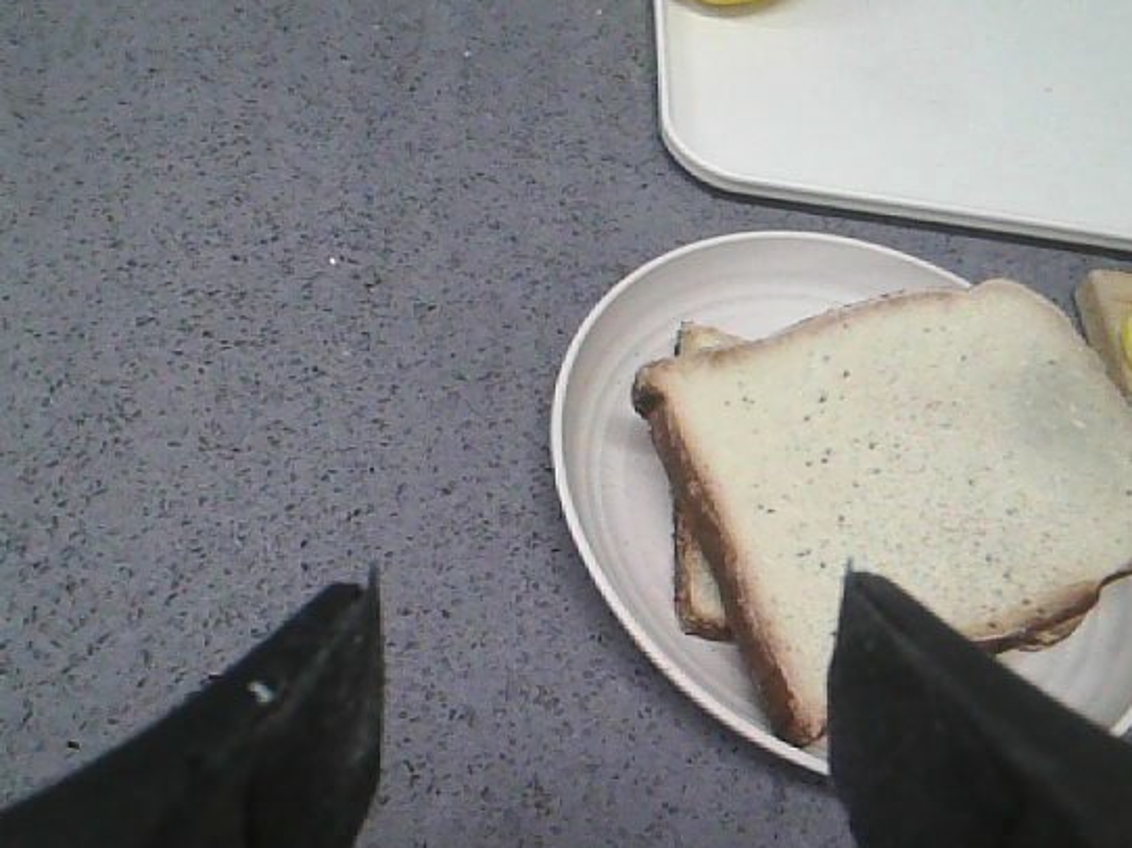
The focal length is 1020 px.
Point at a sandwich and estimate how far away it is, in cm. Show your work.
Pixel: (884, 493)
Endpoints: (677, 568), (1105, 384)
Size in pixels = sqrt((1105 - 677)^2 + (568 - 384)^2) = 466 px
Real size: about 14.4 cm
Depth = focal length * real size / size in pixels = 1020 * 14.4 / 466 = 31.5 cm
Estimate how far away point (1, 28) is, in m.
0.386
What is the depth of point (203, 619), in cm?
27.2
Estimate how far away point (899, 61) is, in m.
0.500
